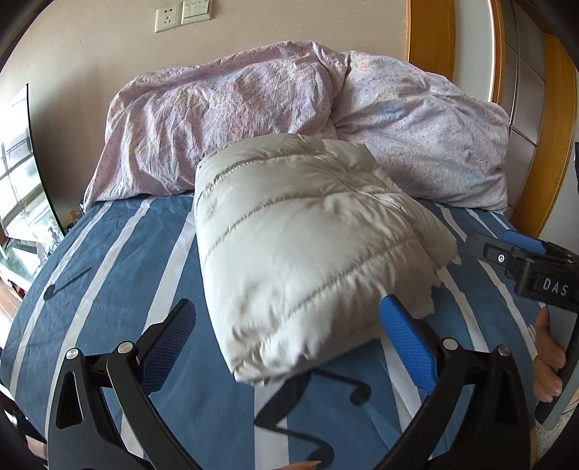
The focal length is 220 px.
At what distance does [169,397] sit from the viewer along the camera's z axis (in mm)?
144

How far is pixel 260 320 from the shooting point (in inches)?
5.46

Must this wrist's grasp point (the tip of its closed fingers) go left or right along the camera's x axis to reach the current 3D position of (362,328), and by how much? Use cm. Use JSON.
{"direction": "right", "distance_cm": 5.2}

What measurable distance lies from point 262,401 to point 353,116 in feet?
1.667

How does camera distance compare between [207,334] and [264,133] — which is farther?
[264,133]

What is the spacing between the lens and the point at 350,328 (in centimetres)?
13.1

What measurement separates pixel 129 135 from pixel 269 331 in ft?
1.615

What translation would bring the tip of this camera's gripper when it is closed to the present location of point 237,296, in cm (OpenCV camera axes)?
(-3.5, 0.8, 1.9)

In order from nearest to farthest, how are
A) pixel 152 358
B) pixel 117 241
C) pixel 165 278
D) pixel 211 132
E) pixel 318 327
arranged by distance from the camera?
pixel 152 358, pixel 318 327, pixel 165 278, pixel 117 241, pixel 211 132

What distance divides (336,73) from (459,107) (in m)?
0.313

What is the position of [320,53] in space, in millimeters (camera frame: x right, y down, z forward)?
(69, -393, 360)

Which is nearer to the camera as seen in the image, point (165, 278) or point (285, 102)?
point (165, 278)

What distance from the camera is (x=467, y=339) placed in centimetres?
18.6

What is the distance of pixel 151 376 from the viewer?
0.194 feet

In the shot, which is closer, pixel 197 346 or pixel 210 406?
pixel 210 406

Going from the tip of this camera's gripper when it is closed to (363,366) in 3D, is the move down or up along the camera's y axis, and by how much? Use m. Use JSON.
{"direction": "down", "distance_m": 0.094}

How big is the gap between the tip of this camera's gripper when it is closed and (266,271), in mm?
25

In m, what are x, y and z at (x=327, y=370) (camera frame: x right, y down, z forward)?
(0.037, 0.127, 0.181)

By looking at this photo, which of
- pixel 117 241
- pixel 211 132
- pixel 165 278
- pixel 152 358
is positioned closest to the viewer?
pixel 152 358

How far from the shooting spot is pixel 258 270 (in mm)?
150

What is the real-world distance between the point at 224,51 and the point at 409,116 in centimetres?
47.2

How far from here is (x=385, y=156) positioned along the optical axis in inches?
16.19

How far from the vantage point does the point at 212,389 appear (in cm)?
16.0

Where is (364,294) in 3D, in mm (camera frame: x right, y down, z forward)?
(46, 36, 129)

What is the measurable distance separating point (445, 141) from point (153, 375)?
0.573m

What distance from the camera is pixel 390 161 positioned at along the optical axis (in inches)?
16.23

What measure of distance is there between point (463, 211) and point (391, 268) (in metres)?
0.487
